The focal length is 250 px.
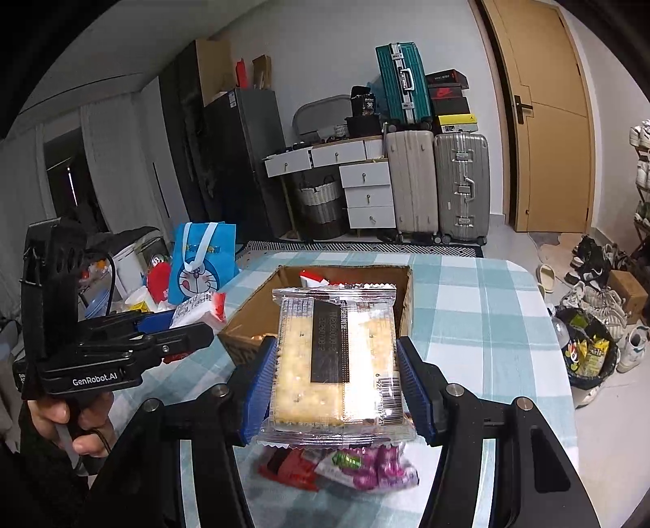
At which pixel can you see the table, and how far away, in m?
[487,325], 0.334 m

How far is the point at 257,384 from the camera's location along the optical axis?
0.078m

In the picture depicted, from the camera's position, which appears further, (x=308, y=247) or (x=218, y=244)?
(x=308, y=247)

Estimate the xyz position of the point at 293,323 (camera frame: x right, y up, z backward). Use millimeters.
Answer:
(-19, -19, -111)

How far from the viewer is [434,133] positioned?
4.640ft

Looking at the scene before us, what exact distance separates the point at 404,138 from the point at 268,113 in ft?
4.424

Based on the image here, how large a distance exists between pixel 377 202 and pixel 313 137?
0.933m

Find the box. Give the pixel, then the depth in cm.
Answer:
[252,317], 32.2 cm

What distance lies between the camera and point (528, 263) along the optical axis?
4.172 ft

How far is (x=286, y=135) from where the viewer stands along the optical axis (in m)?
2.152

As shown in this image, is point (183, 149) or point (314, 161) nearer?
point (314, 161)

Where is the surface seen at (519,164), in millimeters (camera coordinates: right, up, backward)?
(1405, 899, -1378)

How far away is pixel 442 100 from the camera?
127.1cm

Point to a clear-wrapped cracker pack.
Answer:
(337, 358)

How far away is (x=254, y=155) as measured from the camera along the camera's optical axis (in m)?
1.878

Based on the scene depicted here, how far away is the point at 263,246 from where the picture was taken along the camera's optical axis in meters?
2.241

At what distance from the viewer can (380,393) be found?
0.092m

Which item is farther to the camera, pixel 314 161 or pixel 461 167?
pixel 314 161

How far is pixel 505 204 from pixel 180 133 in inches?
134.73

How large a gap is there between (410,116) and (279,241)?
155.5 centimetres
